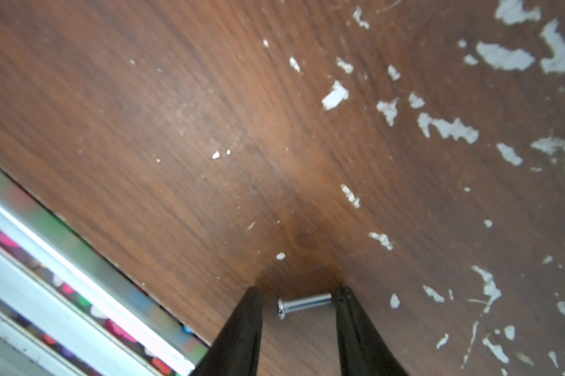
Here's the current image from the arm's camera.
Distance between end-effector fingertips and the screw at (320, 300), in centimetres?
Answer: 1.0
